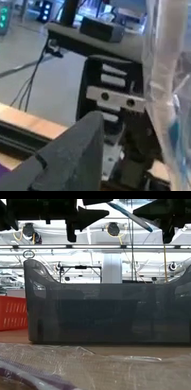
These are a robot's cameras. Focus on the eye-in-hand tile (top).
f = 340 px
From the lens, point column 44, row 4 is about 5.38 meters away.
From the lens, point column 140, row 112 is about 0.25 meters away.
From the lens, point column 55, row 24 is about 1.13 meters away.
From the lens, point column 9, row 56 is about 4.09 meters away.
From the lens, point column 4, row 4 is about 4.70 meters away.
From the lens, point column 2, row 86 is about 3.21 meters away.
